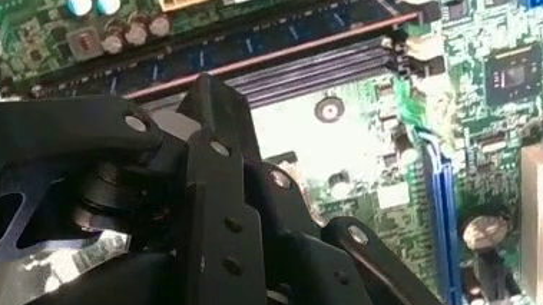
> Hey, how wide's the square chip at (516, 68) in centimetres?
About 2.2 centimetres across.
